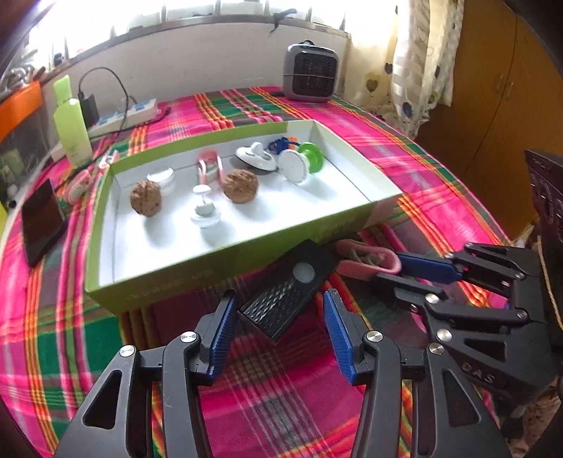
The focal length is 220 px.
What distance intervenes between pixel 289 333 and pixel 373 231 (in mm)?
114

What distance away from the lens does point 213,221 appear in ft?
0.515

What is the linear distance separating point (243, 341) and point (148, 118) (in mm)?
407

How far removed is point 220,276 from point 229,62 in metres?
0.592

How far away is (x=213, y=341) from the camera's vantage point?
0.249 feet

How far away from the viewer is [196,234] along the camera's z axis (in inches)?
6.25

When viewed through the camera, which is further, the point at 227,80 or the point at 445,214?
the point at 227,80

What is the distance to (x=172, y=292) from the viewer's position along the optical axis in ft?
0.391

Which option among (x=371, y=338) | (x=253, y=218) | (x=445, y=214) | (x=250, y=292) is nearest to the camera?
(x=371, y=338)

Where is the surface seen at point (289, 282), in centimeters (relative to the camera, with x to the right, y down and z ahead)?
(0.5, 2.5, 12.2)

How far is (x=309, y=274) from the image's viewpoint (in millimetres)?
127

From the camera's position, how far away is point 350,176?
216mm

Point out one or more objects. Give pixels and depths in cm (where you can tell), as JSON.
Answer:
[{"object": "green-and-white spool", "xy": [299, 164], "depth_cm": 18.6}, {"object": "green tray", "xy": [218, 260], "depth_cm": 11.7}, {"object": "white stopper", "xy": [204, 211], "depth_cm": 15.1}, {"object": "black remote-like box", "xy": [288, 290], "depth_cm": 11.9}, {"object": "plaid cloth", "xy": [52, 345]}]

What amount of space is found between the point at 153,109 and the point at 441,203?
491 mm

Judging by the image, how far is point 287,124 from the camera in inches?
8.87

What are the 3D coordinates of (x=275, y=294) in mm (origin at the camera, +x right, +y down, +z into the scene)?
(-3, 30, 116)

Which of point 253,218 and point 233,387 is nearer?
point 233,387

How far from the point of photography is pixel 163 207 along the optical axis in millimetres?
172
